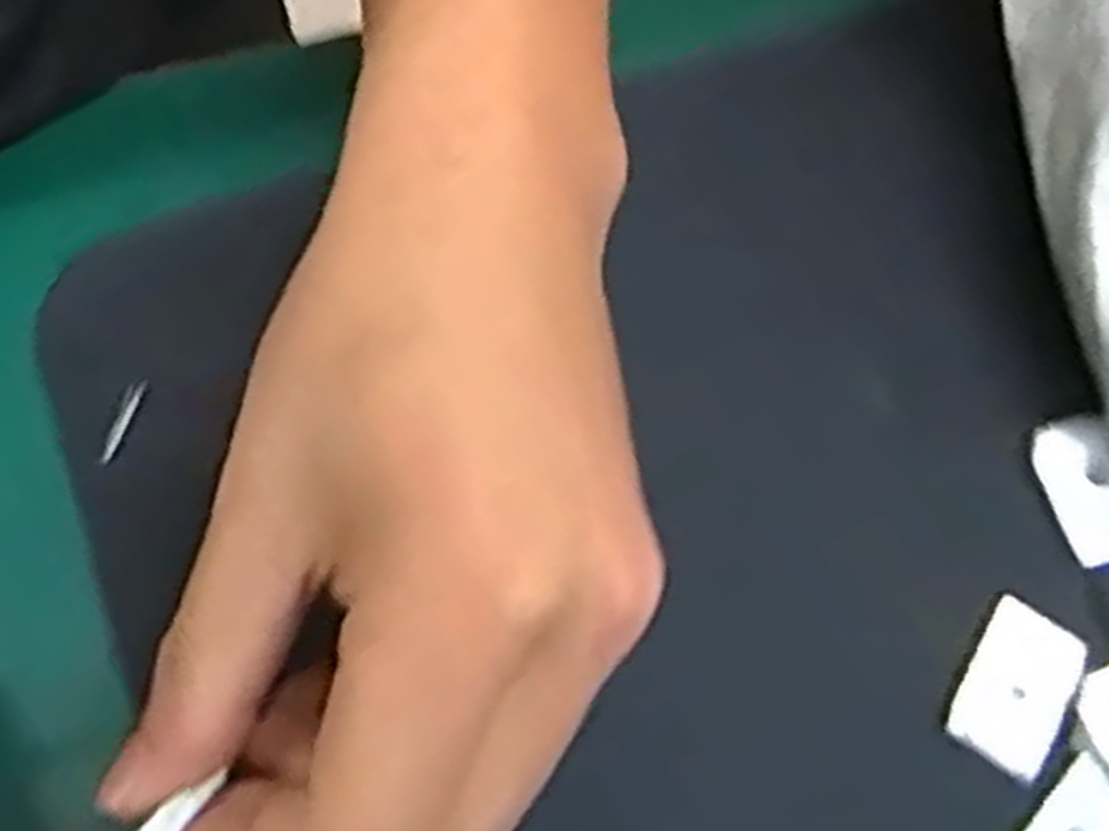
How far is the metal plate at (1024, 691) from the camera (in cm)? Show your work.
Opposite edges: (1056, 622), (986, 761)
True size ≈ 3.2 cm
Apparent size = √((1056 − 986)² + (761 − 622)²) = 156 px
Focal length ≈ 1300 px
Distance from the camera = focal length × true size / apparent size = 1300 × 3.2 / 156 = 26.7 cm
